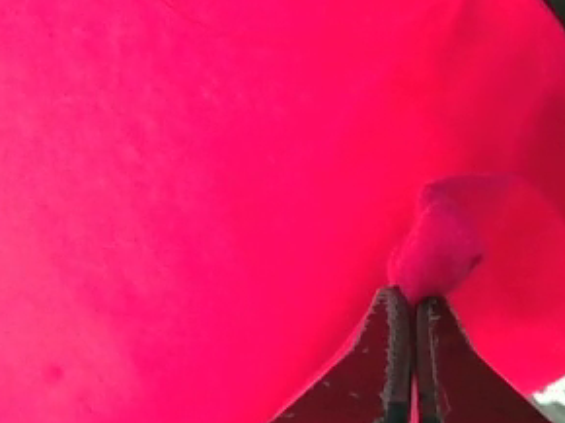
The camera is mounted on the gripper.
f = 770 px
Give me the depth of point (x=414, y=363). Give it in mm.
109
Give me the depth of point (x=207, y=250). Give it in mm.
315
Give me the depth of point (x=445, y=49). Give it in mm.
246
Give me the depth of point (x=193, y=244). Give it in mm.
318
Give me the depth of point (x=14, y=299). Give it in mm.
378
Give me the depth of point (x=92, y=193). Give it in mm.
338
